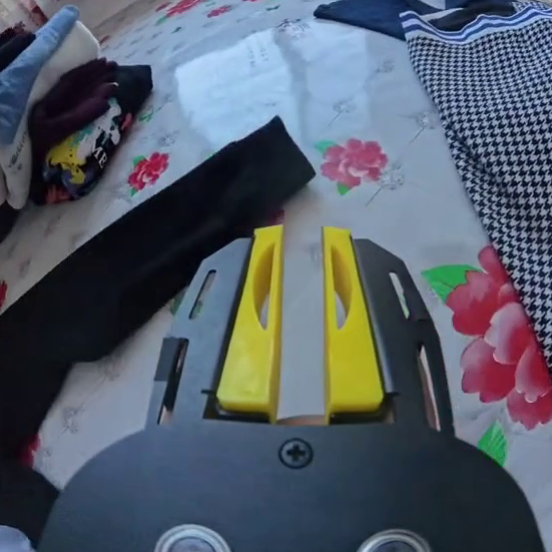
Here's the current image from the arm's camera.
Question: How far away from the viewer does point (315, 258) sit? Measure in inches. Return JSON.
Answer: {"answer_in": 10.6}

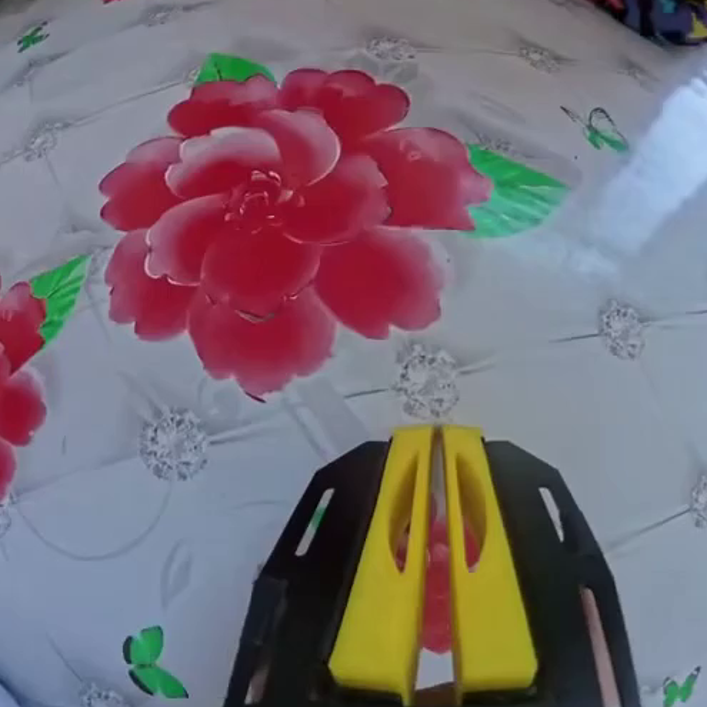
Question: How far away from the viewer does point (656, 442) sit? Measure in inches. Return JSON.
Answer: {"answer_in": 6.4}

